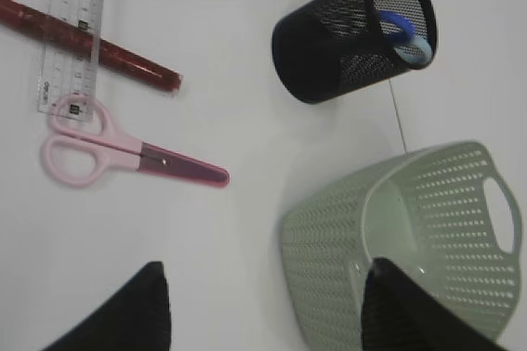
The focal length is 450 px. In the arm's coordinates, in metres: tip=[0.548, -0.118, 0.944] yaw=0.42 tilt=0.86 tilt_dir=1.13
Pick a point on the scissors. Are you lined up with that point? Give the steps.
Scissors: at (124, 154)
Spot straight below the gripper: (50, 247)
Gap right in the image ≈ 0.039 m
Gap up in the image ≈ 0.054 m
Image right, in the arm's axes = (cos(yaw), sin(yaw)) = (cos(0.42), sin(0.42)) = (0.913, 0.408)
Image up, in the arm's axes = (-sin(yaw), cos(yaw)) = (-0.408, 0.913)
Move = gap right * image right + gap up * image up = 0.039 * (0.913, 0.408) + 0.054 * (-0.408, 0.913) = (0.014, 0.065) m
Target = tip + move = (0.548, -0.118) + (0.014, 0.065) = (0.562, -0.053) m
Distance to move = sqrt(0.014^2 + 0.065^2) = 0.066 m
Lined up (within 0.02 m)? 0.066 >= 0.02, so no
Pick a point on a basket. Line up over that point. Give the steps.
Basket: at (407, 251)
Spot straight below the gripper: (50, 247)
Gap right in the image ≈ 0.331 m
Gap up in the image ≈ -0.021 m
Image right, in the arm's axes = (cos(yaw), sin(yaw)) = (cos(0.42), sin(0.42)) = (0.913, 0.408)
Image up, in the arm's axes = (-sin(yaw), cos(yaw)) = (-0.408, 0.913)
Move = gap right * image right + gap up * image up = 0.331 * (0.913, 0.408) + (-0.021) * (-0.408, 0.913) = (0.311, 0.116) m
Target = tip + move = (0.548, -0.118) + (0.311, 0.116) = (0.859, -0.002) m
Distance to move = sqrt(0.311^2 + 0.116^2) = 0.332 m
Lined up already (within 0.02 m)? 0.332 >= 0.02, so no
